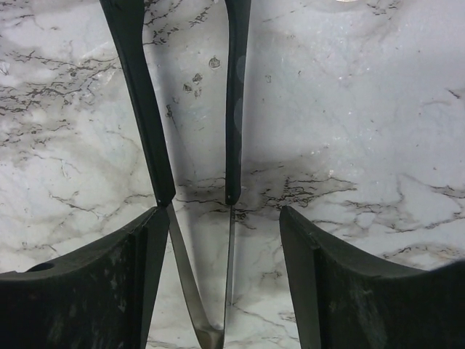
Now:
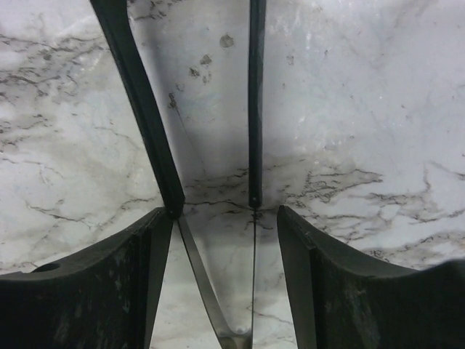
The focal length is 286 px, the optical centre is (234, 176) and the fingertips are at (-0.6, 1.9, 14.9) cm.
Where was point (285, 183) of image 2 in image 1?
[266, 187]
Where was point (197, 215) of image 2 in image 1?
[188, 211]
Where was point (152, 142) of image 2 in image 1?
[149, 141]
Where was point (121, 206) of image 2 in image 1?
[125, 200]
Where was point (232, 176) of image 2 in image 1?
[218, 178]
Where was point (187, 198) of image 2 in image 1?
[180, 196]
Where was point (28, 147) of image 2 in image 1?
[54, 145]
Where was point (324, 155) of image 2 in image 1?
[301, 163]
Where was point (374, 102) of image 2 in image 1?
[345, 117]
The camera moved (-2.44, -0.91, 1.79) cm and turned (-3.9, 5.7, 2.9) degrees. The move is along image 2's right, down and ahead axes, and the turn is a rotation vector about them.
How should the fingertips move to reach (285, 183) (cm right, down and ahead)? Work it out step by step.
In image 1: (266, 187)
Lens distortion: small
Without the rotation = (266, 187) rotated by (3.9, -5.7, -2.9) degrees = (237, 167)
Parallax in x = 237 - 285 = -48 px
Pixels from centre = 237 - 234 = 3 px
Depth = (focal length × move right - pixels from centre × move ahead) / parallax = (286 × (-2.44) - 3 × 1.79) / (-48) = (-697.84 - 5.37) / (-48) = -703.21 / (-48) = 14.7 cm
Right of the camera = (x - centre x) × depth / focal length = (285 - 234) × 14.7 / 286 = 2.6 cm
Down from the camera = (y - centre y) × depth / focal length = (183 - 176) × 14.7 / 286 = 0.4 cm
Offset = (right, down, depth) - fingertips = (2.6, 0.4, 14.7) - (-0.6, 1.9, 14.9) = (3.2, -1.5, -0.2) cm
Between the fingers? maybe
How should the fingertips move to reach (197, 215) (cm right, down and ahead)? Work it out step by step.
In image 1: (188, 211)
Lens distortion: small
Without the rotation = (188, 211) rotated by (3.9, -5.7, -2.9) degrees = (160, 195)
Parallax in x = 160 - 197 = -37 px
Pixels from centre = 160 - 234 = -74 px
Depth = (focal length × move right - pixels from centre × move ahead) / parallax = (286 × (-2.44) - (-74) × 1.79) / (-37) = (-697.84 - (-132.46)) / (-37) = -565.38 / (-37) = 15.3 cm
Right of the camera = (x - centre x) × depth / focal length = (197 - 234) × 15.3 / 286 = -2.0 cm
Down from the camera = (y - centre y) × depth / focal length = (215 - 176) × 15.3 / 286 = 2.1 cm
Offset = (right, down, depth) - fingertips = (-2.0, 2.1, 15.3) - (-0.6, 1.9, 14.9) = (-1.4, 0.2, 0.4) cm
Between the fingers? yes
